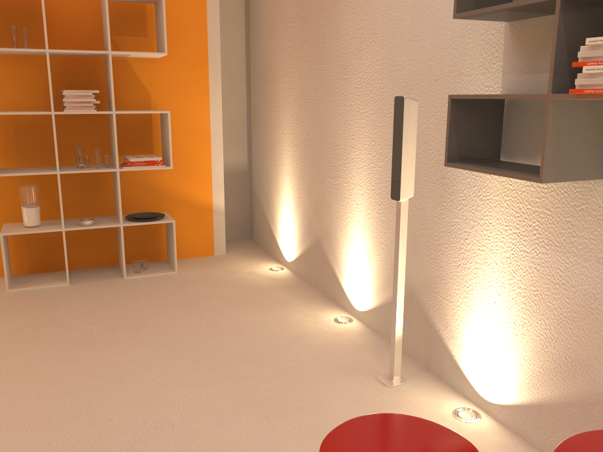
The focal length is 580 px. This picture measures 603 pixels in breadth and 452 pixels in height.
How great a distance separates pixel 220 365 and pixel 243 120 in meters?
2.92

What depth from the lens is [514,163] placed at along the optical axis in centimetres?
218

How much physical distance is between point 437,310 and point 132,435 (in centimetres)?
146

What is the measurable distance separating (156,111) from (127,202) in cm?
83

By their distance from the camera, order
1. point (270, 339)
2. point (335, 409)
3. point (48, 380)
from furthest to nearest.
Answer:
point (270, 339) → point (48, 380) → point (335, 409)

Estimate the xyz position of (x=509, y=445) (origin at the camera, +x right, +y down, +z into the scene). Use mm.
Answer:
(803, 847, 2250)

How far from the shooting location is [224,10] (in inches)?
198

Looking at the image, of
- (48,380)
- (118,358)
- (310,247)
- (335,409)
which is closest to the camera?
(335,409)

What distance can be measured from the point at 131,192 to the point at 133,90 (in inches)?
30.6

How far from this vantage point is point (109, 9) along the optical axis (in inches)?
167

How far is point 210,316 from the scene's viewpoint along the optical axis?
11.6 feet

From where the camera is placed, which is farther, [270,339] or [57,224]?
[57,224]

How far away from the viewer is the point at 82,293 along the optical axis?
156 inches

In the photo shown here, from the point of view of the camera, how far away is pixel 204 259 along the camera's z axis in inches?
190

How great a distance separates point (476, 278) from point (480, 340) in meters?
0.26

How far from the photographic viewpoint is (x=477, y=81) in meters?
2.37

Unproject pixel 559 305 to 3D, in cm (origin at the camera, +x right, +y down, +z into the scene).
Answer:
(91, 28, 207)

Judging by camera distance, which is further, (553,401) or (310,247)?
(310,247)

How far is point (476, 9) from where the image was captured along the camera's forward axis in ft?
6.91

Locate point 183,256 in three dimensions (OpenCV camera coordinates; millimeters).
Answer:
(-982, 254, 4820)

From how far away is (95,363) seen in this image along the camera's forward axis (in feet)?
9.57

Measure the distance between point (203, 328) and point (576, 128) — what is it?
2.30 metres

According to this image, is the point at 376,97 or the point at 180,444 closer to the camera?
the point at 180,444
